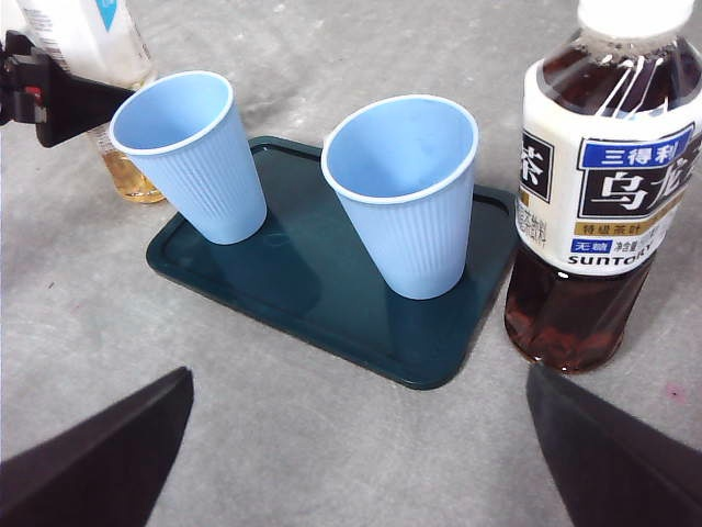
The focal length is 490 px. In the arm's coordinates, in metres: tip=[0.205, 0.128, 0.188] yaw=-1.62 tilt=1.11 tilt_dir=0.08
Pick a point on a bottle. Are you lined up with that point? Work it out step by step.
Bottle: at (612, 101)
Going straight down, the gripper lands: below the picture
Error right in the picture ≈ 0.081 m
Error up in the picture ≈ 0.078 m
Picture right, in the arm's axes = (cos(yaw), sin(yaw)) = (cos(-1.62), sin(-1.62)) = (-0.049, -0.999)
Picture up, in the arm's axes = (-sin(yaw), cos(yaw)) = (0.999, -0.049)
Move = error right × picture right + error up × picture up = 0.081 × (-0.049, -0.999) + 0.078 × (0.999, -0.049) = (0.074, -0.085) m
New position = tip + move = (0.205, 0.128) + (0.074, -0.085) = (0.279, 0.043) m
Length of the move = √(0.074² + (-0.085)²) = 0.113 m
Lined up (within 0.02 m)? 0.113 ≥ 0.02, so no
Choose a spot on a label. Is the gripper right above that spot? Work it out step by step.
Label: at (603, 180)
Going straight down, the gripper lands: below the picture
Error right in the picture ≈ 0.079 m
Error up in the picture ≈ 0.070 m
Picture right, in the arm's axes = (cos(yaw), sin(yaw)) = (cos(-1.62), sin(-1.62)) = (-0.049, -0.999)
Picture up, in the arm's axes = (-sin(yaw), cos(yaw)) = (0.999, -0.049)
Move = error right × picture right + error up × picture up = 0.079 × (-0.049, -0.999) + 0.070 × (0.999, -0.049) = (0.066, -0.082) m
New position = tip + move = (0.205, 0.128) + (0.066, -0.082) = (0.271, 0.046) m
Length of the move = √(0.066² + (-0.082)²) = 0.105 m
Lined up (within 0.02 m)? 0.105 ≥ 0.02, so no
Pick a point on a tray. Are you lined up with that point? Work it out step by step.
Tray: at (303, 275)
Going straight down, the gripper lands: below the picture
Error right in the picture ≈ -0.081 m
Error up in the picture ≈ 0.170 m
Picture right, in the arm's axes = (cos(yaw), sin(yaw)) = (cos(-1.62), sin(-1.62)) = (-0.049, -0.999)
Picture up, in the arm's axes = (-sin(yaw), cos(yaw)) = (0.999, -0.049)
Move = error right × picture right + error up × picture up = -0.081 × (-0.049, -0.999) + 0.170 × (0.999, -0.049) = (0.174, 0.073) m
New position = tip + move = (0.205, 0.128) + (0.174, 0.073) = (0.379, 0.201) m
Length of the move = √(0.174² + 0.073²) = 0.189 m
Lined up (within 0.02 m)? 0.189 ≥ 0.02, so no
